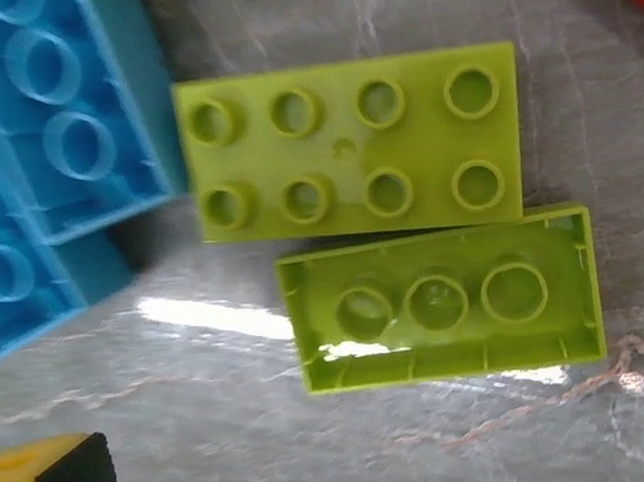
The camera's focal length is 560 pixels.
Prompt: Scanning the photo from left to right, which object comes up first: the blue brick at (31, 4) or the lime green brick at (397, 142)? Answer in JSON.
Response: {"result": "the blue brick"}

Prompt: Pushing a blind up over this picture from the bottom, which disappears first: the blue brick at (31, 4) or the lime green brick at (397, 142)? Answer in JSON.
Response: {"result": "the lime green brick"}

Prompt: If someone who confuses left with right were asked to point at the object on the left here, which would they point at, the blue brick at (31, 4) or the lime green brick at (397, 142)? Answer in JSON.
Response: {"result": "the lime green brick"}

